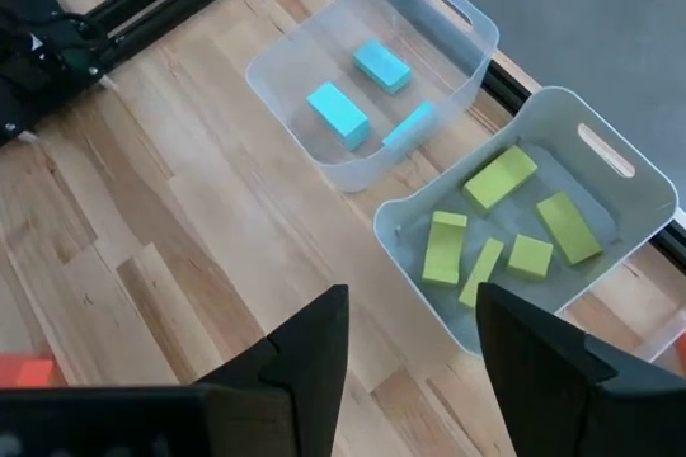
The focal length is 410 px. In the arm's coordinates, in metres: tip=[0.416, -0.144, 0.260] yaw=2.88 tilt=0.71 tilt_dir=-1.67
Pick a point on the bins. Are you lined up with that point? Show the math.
Bins: pixel (562, 151)
Going straight down, the gripper lands at: (433, 351)
Error right in the picture ≈ 0.125 m
Error up in the picture ≈ 0.172 m
Picture right, in the arm's axes = (cos(yaw), sin(yaw)) = (cos(2.88), sin(2.88)) = (-0.966, 0.259)
Picture up, in the arm's axes = (-sin(yaw), cos(yaw)) = (-0.259, -0.966)
Move = error right × picture right + error up × picture up = 0.125 × (-0.966, 0.259) + 0.172 × (-0.259, -0.966) = (-0.165, -0.134) m
Target = tip + move = (0.416, -0.144) + (-0.165, -0.134) = (0.251, -0.278) m
Distance to move = √((-0.165)² + (-0.134)²) = 0.213 m
Lined up (within 0.02 m)? 0.213 ≥ 0.02, so no
